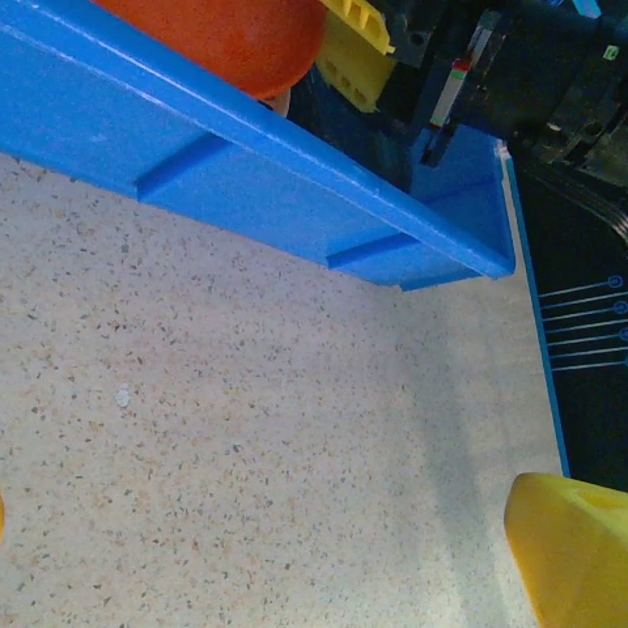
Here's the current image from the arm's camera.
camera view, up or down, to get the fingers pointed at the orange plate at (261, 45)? up
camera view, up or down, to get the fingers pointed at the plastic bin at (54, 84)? up
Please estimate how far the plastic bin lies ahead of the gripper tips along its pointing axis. about 10.8 centimeters
